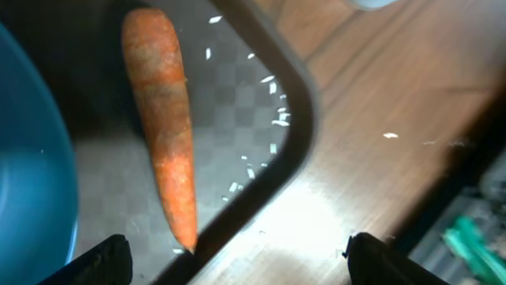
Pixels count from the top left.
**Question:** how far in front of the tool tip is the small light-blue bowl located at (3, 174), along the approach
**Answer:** ~60 mm

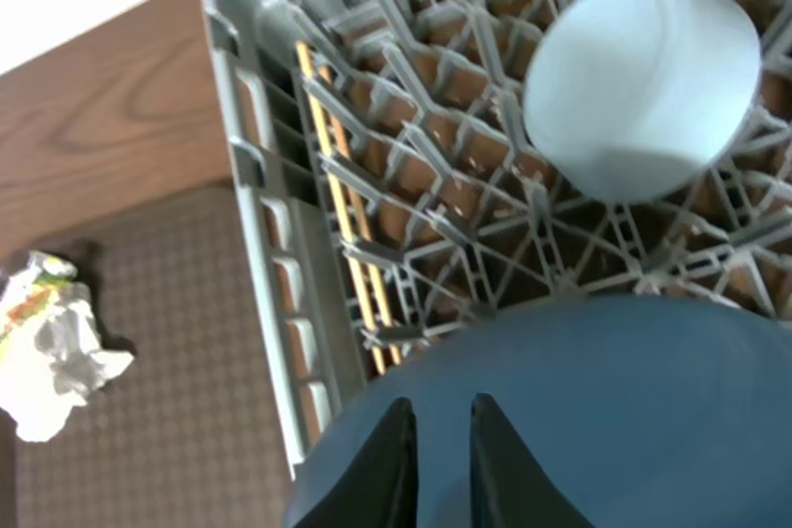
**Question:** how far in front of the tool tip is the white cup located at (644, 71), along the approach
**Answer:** ~157 mm

